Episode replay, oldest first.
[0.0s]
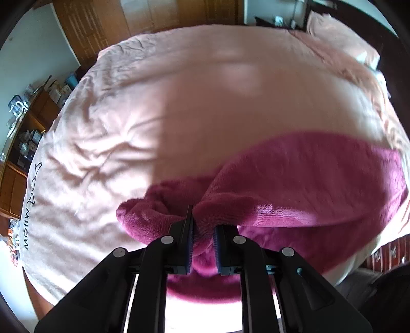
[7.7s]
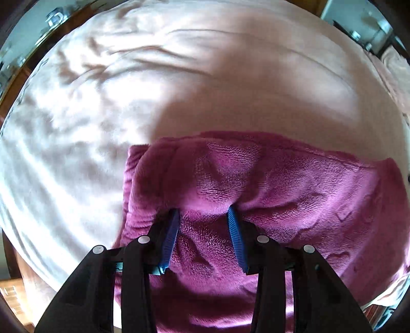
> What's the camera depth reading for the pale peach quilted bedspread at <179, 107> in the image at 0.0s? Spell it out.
three hundred seventy millimetres
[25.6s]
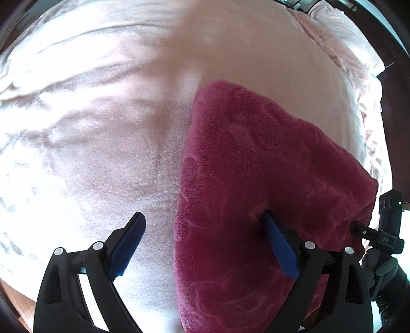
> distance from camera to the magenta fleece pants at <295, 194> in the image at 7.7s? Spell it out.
one hundred six millimetres
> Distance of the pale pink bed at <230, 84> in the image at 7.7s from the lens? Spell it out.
one hundred eighty-six millimetres
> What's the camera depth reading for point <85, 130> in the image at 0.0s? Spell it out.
three hundred sixty-three millimetres
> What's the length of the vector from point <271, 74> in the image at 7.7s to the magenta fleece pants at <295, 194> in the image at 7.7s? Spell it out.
one hundred eighty-one millimetres
